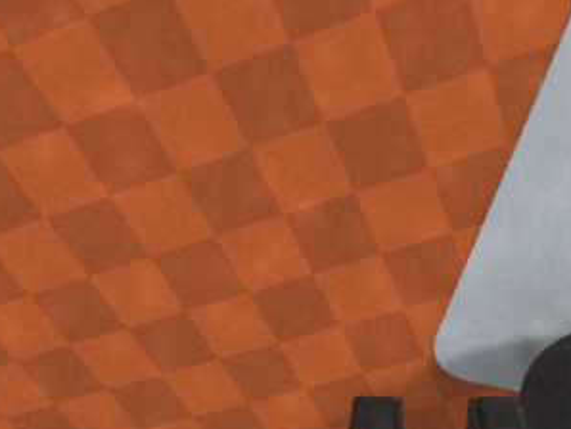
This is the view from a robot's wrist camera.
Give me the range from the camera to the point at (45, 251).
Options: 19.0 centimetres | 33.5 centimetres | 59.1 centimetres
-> 19.0 centimetres
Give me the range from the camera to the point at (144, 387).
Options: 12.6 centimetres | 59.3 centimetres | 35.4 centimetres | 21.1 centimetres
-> 21.1 centimetres
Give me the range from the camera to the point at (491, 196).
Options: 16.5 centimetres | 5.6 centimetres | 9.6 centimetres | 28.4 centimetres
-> 16.5 centimetres
